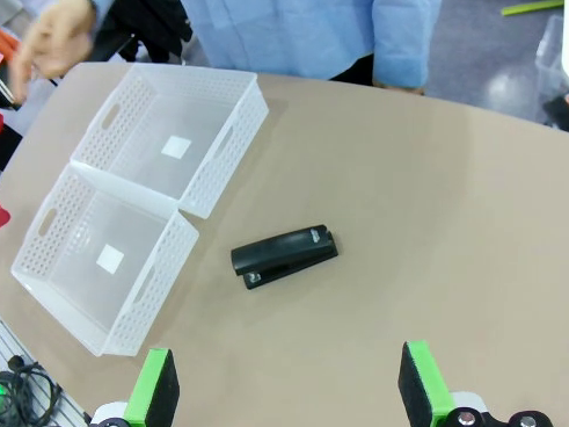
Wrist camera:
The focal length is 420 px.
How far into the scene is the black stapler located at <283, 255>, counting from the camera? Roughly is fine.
Looks like 46 centimetres.
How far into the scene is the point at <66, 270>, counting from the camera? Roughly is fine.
Looks like 64 centimetres.
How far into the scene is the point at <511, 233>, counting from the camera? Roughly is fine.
Looks like 42 centimetres.
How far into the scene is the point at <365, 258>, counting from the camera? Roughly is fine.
Looks like 47 centimetres.
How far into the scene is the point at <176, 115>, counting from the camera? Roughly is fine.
Looks like 70 centimetres.
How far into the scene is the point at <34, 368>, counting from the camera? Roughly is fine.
Looks like 74 centimetres.
